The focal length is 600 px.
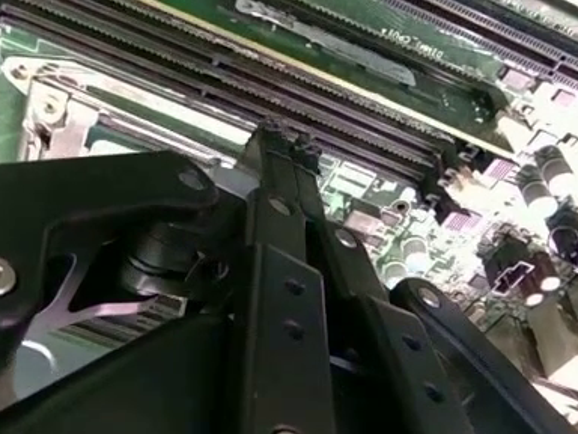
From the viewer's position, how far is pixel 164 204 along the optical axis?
4.03 inches

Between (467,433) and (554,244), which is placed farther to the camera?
(554,244)

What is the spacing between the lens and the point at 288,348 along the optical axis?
7.8cm

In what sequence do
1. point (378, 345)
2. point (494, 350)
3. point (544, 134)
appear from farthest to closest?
point (544, 134), point (494, 350), point (378, 345)

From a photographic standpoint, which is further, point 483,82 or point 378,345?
point 483,82

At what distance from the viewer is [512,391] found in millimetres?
104

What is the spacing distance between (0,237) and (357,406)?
0.177ft

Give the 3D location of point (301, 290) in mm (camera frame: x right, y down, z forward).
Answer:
(2, 11, 92)

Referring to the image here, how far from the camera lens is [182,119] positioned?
177mm

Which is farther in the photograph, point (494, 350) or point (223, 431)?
point (494, 350)

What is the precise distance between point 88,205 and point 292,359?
0.04 m

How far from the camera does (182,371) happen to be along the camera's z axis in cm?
7.5

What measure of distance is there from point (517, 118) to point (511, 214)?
0.157ft

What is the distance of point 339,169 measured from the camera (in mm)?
189

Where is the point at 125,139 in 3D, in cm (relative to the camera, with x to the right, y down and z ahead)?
(-5.0, -2.4, 17.8)

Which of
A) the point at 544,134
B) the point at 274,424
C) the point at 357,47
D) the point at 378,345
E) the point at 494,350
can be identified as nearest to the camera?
the point at 274,424

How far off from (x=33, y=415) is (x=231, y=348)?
27 millimetres

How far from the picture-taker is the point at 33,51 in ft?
0.55

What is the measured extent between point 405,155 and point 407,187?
0.40 inches

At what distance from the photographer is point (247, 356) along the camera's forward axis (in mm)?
74

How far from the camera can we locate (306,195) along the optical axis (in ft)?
0.46

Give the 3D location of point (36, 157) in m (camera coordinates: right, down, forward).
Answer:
(-0.082, -0.019, 0.187)
